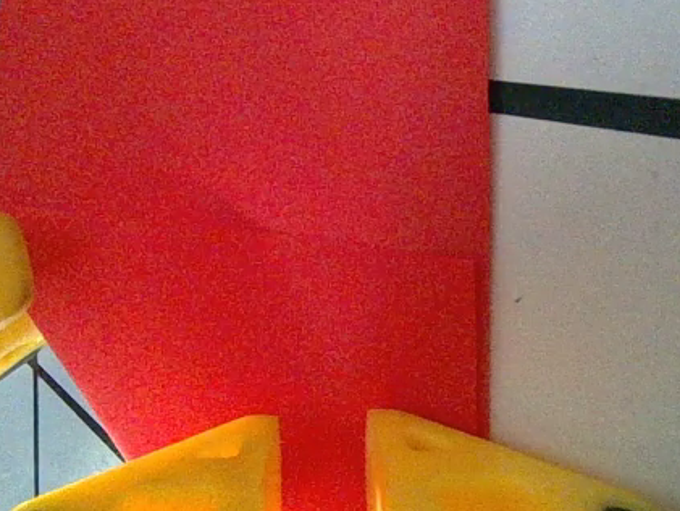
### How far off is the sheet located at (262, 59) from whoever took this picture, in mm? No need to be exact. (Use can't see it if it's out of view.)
103 mm from the camera.

